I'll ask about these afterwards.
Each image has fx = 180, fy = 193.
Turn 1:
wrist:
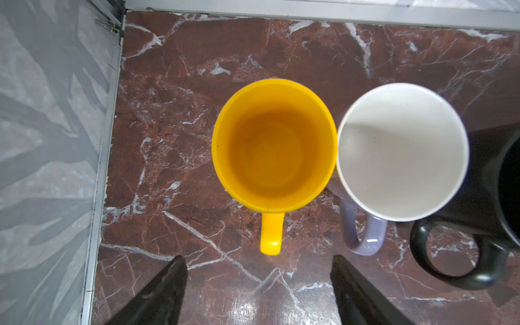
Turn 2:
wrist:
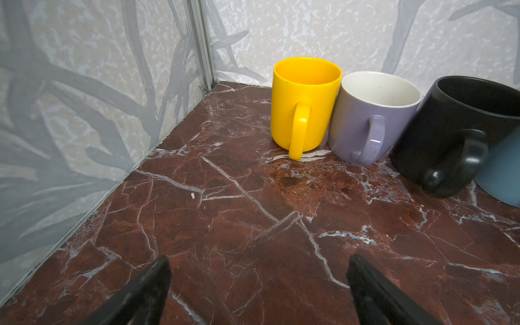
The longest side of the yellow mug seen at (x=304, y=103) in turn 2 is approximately 13 centimeters.
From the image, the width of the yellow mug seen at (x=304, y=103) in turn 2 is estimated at 7 centimeters.
